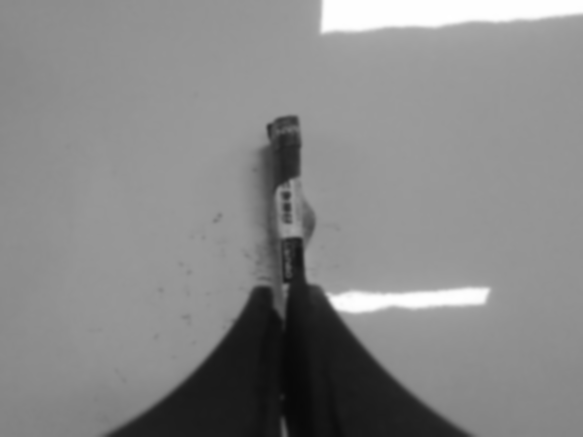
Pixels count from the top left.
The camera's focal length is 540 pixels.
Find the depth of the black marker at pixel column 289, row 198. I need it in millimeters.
332 mm
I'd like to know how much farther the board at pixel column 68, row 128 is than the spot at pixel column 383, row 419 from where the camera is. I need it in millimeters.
292 mm
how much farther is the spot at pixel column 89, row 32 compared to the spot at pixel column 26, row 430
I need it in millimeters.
51 mm
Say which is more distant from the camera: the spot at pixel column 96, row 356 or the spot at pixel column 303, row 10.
the spot at pixel column 303, row 10
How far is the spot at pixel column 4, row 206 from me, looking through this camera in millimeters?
351 mm
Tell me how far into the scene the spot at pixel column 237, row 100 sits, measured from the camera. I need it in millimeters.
372 mm
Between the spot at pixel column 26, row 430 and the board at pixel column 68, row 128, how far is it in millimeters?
190 mm
